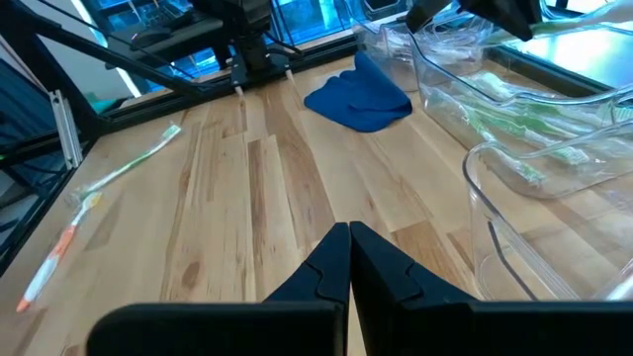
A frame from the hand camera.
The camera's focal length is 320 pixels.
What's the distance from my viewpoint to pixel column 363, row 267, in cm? 8 cm
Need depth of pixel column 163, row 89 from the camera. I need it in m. 0.73 m
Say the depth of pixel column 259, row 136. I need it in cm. 49 cm
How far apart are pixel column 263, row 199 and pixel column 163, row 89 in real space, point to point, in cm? 51 cm
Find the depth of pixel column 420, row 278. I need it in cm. 7 cm
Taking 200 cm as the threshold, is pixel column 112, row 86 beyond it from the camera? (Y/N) Y
